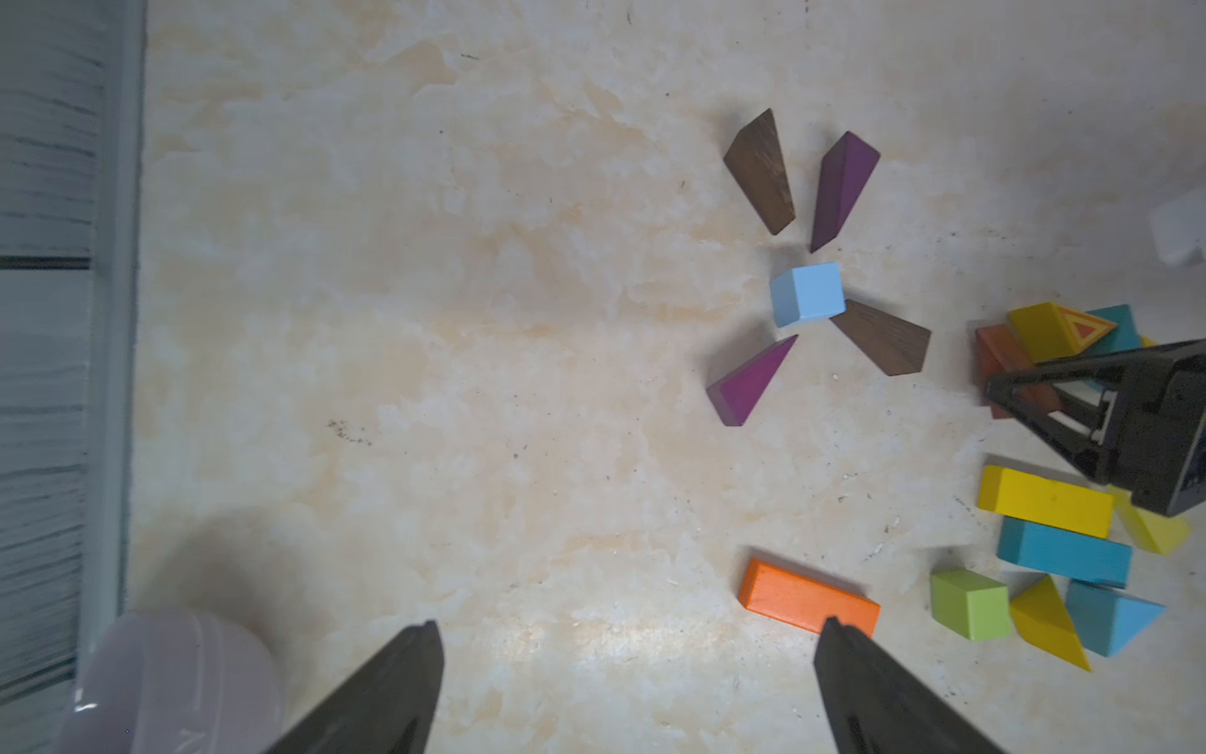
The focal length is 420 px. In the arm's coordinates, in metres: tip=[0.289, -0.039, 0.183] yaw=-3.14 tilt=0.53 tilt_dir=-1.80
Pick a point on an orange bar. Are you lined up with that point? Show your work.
Orange bar: at (781, 595)
Where the gripper would land: (580, 499)
Offset right in the image ≈ 0.124 m
Offset up in the image ≈ -0.055 m
Image right, in the arm's axes = (cos(yaw), sin(yaw)) = (cos(-3.14), sin(-3.14)) = (-1.000, -0.002)
Image up, in the arm's axes = (-sin(yaw), cos(yaw)) = (0.002, -1.000)
Move = offset right × image right + offset up × image up = 0.124 × (-1.000, -0.002) + (-0.055) × (0.002, -1.000) = (-0.124, 0.055) m
Target = tip + move = (0.289, -0.039) + (-0.124, 0.055) = (0.165, 0.016) m
Distance to move = √((-0.124)² + 0.055²) = 0.136 m
Lined up (within 0.02 m)? 0.136 ≥ 0.02, so no
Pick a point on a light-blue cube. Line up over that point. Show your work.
Light-blue cube: at (806, 291)
Where the gripper would land: (580, 499)
Offset right in the image ≈ 0.133 m
Offset up in the image ≈ 0.119 m
Image right, in the arm's axes = (cos(yaw), sin(yaw)) = (cos(-3.14), sin(-3.14)) = (-1.000, -0.002)
Image up, in the arm's axes = (-sin(yaw), cos(yaw)) = (0.002, -1.000)
Move = offset right × image right + offset up × image up = 0.133 × (-1.000, -0.002) + 0.119 × (0.002, -1.000) = (-0.133, -0.119) m
Target = tip + move = (0.289, -0.039) + (-0.133, -0.119) = (0.156, -0.158) m
Distance to move = √((-0.133)² + (-0.119)²) = 0.178 m
Lined up to begin with (within 0.02 m)? 0.178 ≥ 0.02, so no
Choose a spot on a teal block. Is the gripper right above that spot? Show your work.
Teal block: at (1044, 548)
Where the gripper would land: (580, 499)
Offset right in the image ≈ 0.309 m
Offset up in the image ≈ -0.033 m
Image right, in the arm's axes = (cos(yaw), sin(yaw)) = (cos(-3.14), sin(-3.14)) = (-1.000, -0.002)
Image up, in the arm's axes = (-sin(yaw), cos(yaw)) = (0.002, -1.000)
Move = offset right × image right + offset up × image up = 0.309 × (-1.000, -0.002) + (-0.033) × (0.002, -1.000) = (-0.309, 0.032) m
Target = tip + move = (0.289, -0.039) + (-0.309, 0.032) = (-0.020, -0.007) m
Distance to move = √((-0.309)² + 0.032²) = 0.311 m
Lined up (within 0.02 m)? 0.311 ≥ 0.02, so no
